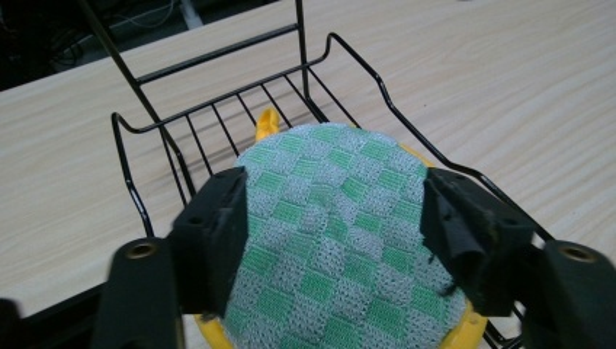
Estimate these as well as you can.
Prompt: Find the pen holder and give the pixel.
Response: not in this picture

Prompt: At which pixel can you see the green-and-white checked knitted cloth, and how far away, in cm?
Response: (330, 240), 11 cm

